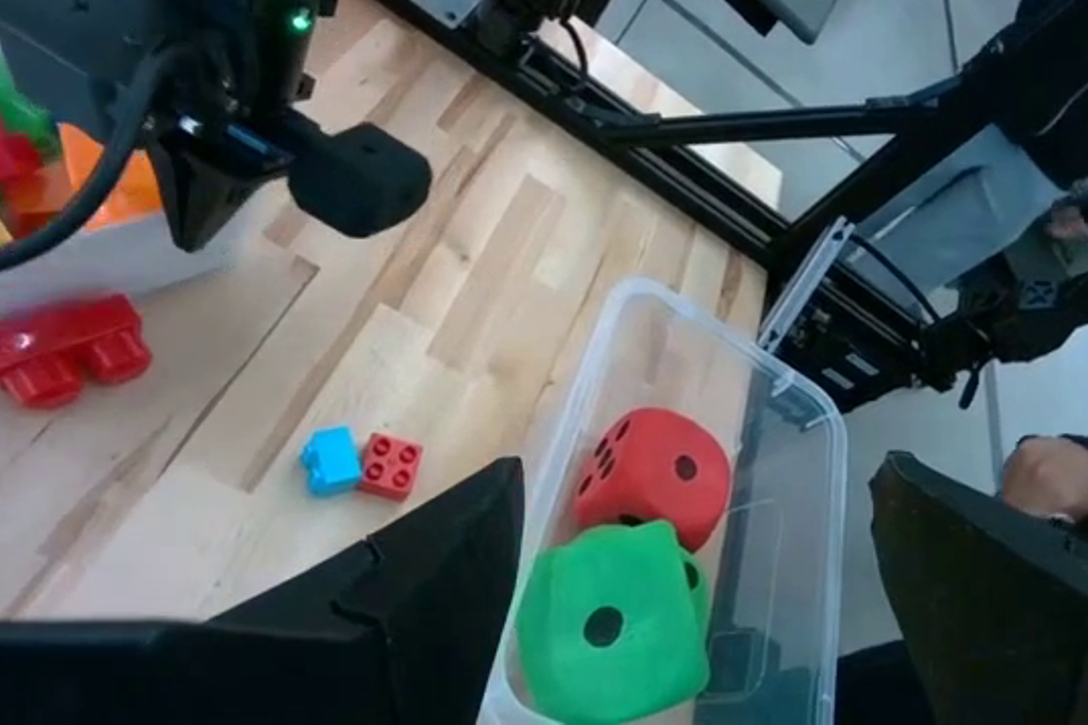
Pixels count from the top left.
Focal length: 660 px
1. If the items were numbered upward starting from the bottom of the picture, which of the red block at 390,460 or the green die at 610,622 gets the smaller number?
the green die
2. Putting the blue block at 331,458 into the spot the green die at 610,622 currently occupies means moving it which way in the image, left or right?
right
3. If this photo were flipped top to bottom, would the red block at 390,460 appear to the right or left of the green die at 610,622?
left
4. Stitching this image onto the right end of a panorama, would the blue block at 331,458 sit nearer the stitch line than the far edge?
yes
